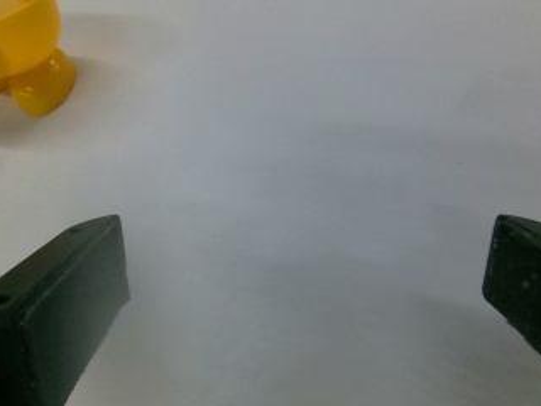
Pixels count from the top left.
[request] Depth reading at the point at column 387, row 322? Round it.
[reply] 12cm
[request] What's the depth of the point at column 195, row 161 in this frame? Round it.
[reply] 17cm
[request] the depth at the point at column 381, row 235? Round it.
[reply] 13cm
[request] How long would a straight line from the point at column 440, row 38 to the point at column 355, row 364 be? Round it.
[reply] 16cm
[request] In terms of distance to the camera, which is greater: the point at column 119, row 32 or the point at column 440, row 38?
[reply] the point at column 119, row 32
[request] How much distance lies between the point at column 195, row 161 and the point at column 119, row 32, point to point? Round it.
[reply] 14cm
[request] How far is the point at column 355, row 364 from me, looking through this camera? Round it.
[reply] 11cm
